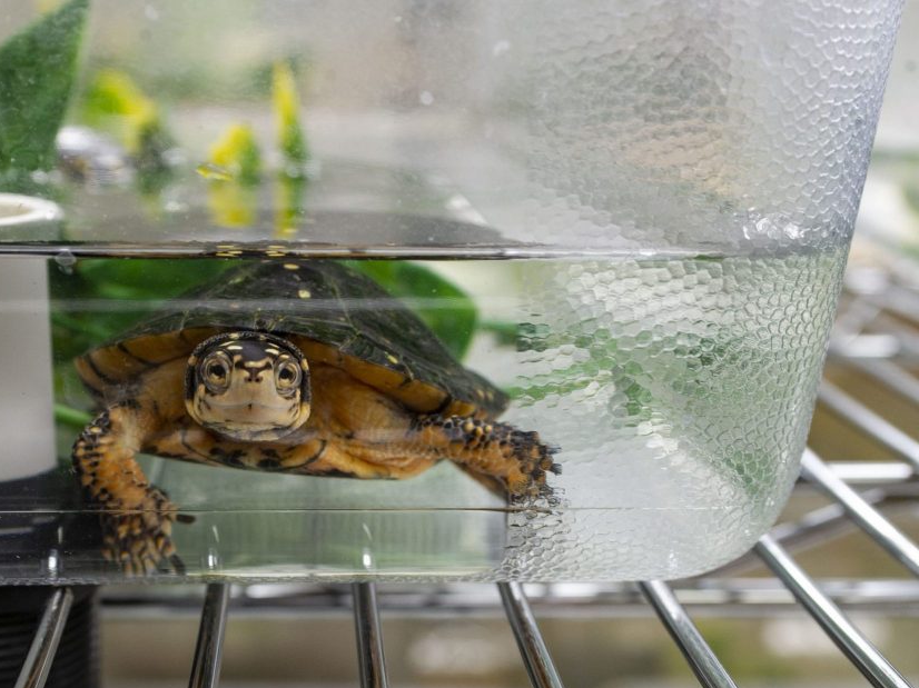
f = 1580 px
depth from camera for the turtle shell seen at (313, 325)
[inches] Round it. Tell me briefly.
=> Around 8 inches.
